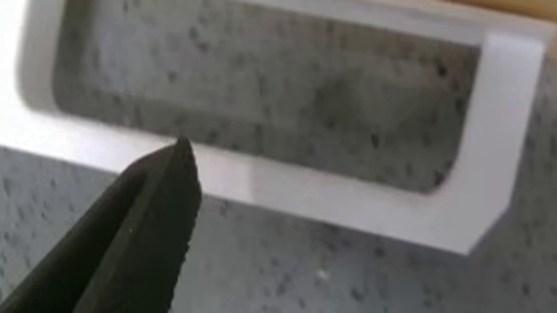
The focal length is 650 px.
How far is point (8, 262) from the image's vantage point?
21.9 centimetres

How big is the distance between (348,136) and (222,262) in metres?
0.054

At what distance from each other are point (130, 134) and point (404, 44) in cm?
8.1

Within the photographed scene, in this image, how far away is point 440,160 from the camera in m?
0.186

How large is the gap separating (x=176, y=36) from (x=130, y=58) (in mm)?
16

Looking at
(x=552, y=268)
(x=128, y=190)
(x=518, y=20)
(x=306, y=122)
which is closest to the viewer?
(x=128, y=190)

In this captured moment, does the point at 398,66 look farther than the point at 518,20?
Yes

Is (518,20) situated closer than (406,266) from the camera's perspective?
Yes

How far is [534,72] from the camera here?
0.482ft

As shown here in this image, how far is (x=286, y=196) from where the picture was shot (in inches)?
6.45

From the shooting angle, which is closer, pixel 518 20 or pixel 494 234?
pixel 518 20

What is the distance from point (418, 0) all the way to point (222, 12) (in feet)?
0.256

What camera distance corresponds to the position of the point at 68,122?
18.0 cm

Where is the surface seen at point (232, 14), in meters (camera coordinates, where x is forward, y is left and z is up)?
(0.205, 0.013, 0.043)

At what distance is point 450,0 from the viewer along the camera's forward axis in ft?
0.478

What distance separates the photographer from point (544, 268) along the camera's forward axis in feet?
0.577

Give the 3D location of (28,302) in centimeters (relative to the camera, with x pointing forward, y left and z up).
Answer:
(9.1, 3.3, -2.0)

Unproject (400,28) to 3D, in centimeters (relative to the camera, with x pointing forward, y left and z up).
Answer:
(17.1, -3.3, 3.4)

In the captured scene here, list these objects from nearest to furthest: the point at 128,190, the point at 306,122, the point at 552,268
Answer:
the point at 128,190 < the point at 552,268 < the point at 306,122

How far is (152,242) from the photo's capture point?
0.109 meters

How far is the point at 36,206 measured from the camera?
217 mm

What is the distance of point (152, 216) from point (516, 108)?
8.8cm

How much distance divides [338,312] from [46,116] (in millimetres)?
96
